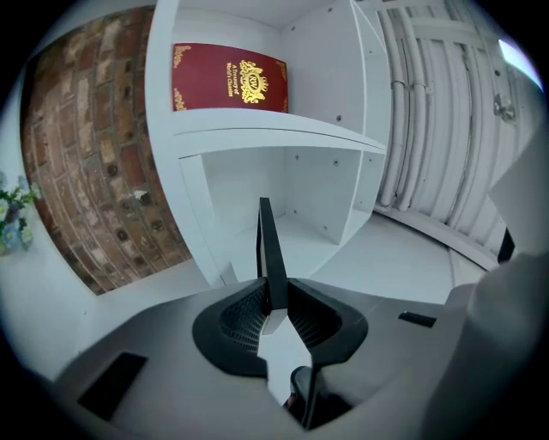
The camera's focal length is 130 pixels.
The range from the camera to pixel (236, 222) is 16.1 in.
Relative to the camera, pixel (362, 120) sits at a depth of 8.0 in.
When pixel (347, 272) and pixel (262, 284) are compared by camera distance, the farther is pixel (347, 272).
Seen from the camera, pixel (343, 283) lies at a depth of 23.7 in.
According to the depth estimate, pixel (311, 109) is 10.8 in from the camera.
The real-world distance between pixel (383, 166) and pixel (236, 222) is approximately 24.1 in.
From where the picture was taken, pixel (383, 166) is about 16.7 in away.
